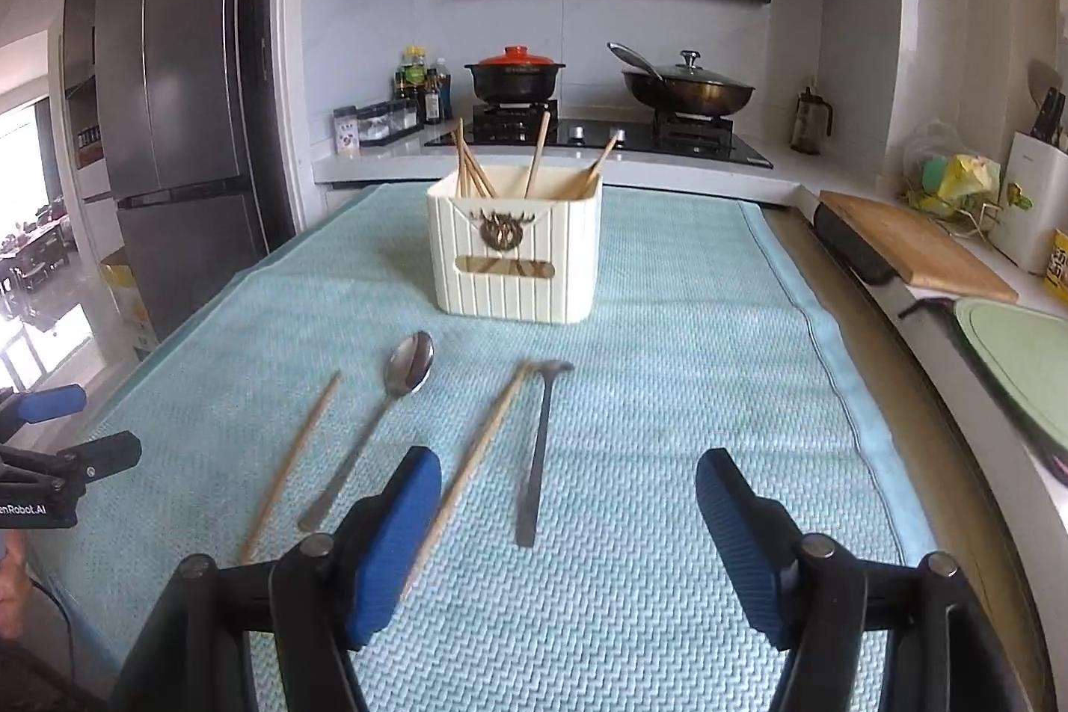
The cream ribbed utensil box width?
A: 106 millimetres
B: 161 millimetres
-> B: 161 millimetres
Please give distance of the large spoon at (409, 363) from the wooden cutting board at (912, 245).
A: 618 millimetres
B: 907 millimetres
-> A: 618 millimetres
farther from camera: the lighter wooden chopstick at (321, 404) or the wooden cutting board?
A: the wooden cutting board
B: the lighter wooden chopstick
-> A: the wooden cutting board
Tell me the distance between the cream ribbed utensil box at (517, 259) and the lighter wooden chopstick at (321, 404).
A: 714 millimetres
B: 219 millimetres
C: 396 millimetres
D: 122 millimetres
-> B: 219 millimetres
